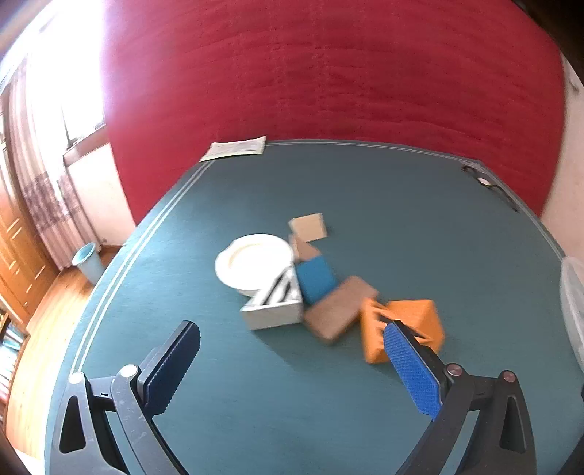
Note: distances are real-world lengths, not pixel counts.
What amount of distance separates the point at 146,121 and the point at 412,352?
803 mm

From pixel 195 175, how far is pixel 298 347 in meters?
0.391

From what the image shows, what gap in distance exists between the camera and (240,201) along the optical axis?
12.28 inches

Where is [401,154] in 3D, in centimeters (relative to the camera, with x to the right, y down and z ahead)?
(24.9, -23.5, 43.7)

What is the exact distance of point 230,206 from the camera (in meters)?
0.305

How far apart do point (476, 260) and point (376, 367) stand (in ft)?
0.615

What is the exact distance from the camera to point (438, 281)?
7.49 inches

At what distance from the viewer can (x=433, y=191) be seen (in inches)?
12.46

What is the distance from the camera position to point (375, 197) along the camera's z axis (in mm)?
301

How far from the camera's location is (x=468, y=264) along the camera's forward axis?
0.201 meters

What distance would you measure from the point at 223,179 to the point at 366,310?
1.098ft

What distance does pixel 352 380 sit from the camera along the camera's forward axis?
136mm

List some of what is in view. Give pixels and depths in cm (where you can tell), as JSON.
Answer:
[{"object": "blue block", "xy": [316, 280], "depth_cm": 18.3}, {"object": "brown block", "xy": [339, 307], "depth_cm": 16.5}, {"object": "blue bin", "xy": [89, 261]}, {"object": "paper sheet", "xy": [235, 148], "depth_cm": 47.8}, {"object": "tan tile", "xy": [308, 227], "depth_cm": 24.0}, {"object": "orange block", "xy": [419, 314], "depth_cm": 13.8}]

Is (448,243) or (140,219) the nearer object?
(448,243)

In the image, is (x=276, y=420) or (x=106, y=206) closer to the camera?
(x=276, y=420)

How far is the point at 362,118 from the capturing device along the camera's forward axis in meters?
0.471

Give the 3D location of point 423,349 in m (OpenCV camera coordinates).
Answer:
(0.055, 0.039, 0.077)

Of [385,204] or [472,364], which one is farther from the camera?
[385,204]
